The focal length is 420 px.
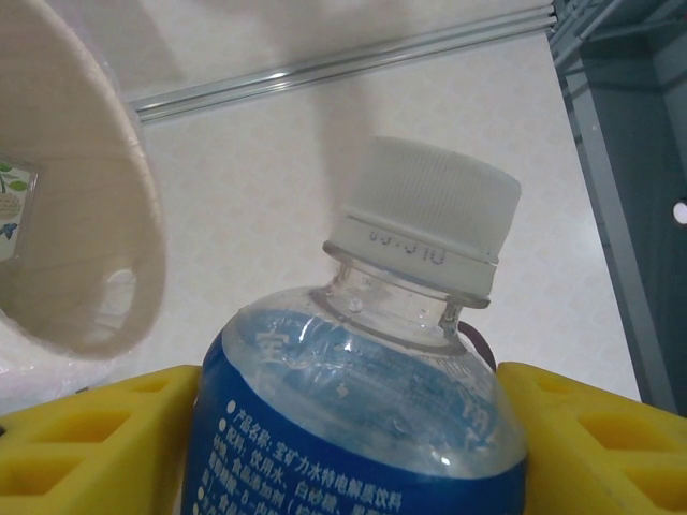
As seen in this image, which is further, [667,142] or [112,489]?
[667,142]

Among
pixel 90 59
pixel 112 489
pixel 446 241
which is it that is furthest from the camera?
pixel 90 59

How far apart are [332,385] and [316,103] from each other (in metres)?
0.76

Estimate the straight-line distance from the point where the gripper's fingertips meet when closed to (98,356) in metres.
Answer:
0.23

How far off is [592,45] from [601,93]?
0.32 metres

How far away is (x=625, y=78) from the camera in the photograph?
2.63 meters

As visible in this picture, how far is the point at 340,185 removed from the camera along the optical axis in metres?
0.76

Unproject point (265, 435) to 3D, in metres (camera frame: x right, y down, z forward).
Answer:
(-0.012, 0.028, 0.066)

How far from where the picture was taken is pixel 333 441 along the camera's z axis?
64 millimetres

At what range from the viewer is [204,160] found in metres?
0.76

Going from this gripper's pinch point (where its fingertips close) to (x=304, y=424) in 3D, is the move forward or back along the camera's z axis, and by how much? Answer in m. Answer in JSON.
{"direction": "back", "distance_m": 0.030}

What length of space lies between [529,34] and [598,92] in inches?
92.65

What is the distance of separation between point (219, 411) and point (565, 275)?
31.58 inches

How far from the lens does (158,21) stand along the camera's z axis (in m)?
0.55

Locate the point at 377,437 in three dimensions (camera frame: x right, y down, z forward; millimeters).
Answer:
(6, 28, 65)

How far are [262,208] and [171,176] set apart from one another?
0.578 feet

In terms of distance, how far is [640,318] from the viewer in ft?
8.45

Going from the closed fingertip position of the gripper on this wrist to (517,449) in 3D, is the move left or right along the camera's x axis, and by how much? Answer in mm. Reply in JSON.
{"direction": "right", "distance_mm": 31}

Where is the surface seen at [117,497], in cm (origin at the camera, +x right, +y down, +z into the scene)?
(-3.3, 3.6, 6.1)

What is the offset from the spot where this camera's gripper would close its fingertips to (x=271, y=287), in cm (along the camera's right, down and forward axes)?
(-12.7, 2.6, 64.9)

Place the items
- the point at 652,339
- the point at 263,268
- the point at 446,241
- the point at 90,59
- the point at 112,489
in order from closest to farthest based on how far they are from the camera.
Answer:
the point at 112,489, the point at 446,241, the point at 90,59, the point at 263,268, the point at 652,339

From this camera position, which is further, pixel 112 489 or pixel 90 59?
pixel 90 59

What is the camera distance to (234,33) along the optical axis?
0.61 meters

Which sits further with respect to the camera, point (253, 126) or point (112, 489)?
point (253, 126)

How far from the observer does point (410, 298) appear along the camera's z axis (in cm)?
8.4

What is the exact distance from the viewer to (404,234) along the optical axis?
82 mm

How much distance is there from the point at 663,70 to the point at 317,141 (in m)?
2.88
